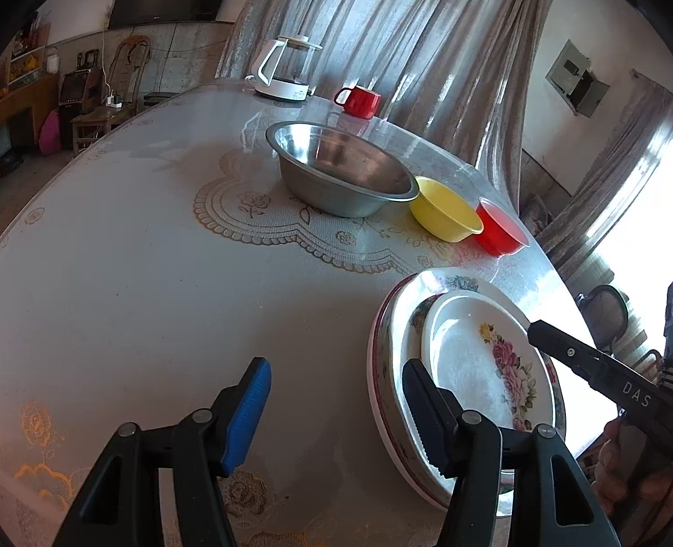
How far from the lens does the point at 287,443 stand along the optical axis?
122 millimetres

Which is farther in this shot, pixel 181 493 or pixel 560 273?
pixel 560 273

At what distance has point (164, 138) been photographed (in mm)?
278

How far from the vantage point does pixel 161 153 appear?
0.824ft

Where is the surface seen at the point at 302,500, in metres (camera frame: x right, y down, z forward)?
(-0.017, 0.115, 0.102)

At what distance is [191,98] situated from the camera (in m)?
0.417

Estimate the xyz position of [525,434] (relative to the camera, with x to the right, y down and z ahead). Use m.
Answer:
(0.064, 0.052, 0.062)

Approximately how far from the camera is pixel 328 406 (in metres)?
0.145

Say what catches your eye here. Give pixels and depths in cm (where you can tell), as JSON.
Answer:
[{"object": "red mug", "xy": [360, 102], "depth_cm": 64.4}, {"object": "white kettle", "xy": [285, 71]}, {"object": "red bowl", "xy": [499, 232], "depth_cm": 35.0}, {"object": "larger patterned plate", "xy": [395, 332], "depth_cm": 14.6}, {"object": "steel bowl", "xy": [342, 172]}, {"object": "yellow bowl", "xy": [446, 214]}]

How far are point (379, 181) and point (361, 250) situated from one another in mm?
113

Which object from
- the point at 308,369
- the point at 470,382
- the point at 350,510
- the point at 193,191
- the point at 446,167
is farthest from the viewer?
the point at 446,167

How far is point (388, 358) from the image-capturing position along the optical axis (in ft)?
0.441

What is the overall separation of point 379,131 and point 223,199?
0.547 metres

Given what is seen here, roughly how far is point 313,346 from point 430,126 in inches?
75.58

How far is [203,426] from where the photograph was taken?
0.065m

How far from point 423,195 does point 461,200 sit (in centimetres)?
10.8

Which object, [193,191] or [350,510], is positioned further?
[193,191]

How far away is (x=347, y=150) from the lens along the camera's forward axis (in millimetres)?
317
